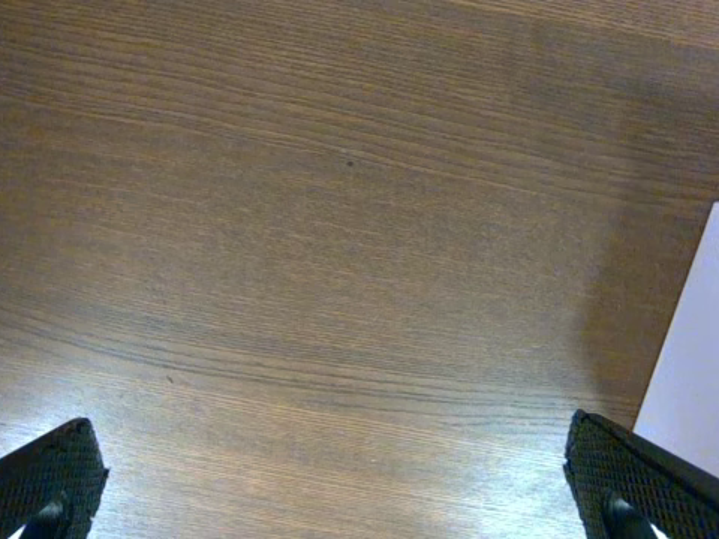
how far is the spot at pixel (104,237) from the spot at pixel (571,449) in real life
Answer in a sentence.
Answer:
A string stretched from the spot at pixel (571,449) to the spot at pixel (104,237) would measure 31.7 cm.
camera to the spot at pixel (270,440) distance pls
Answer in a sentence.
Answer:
The spot at pixel (270,440) is at a depth of 35.0 cm.
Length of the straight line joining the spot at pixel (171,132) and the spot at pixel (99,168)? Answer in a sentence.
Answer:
The spot at pixel (171,132) and the spot at pixel (99,168) sit about 5.5 cm from each other.
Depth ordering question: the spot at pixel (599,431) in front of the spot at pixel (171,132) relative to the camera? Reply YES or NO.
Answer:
YES
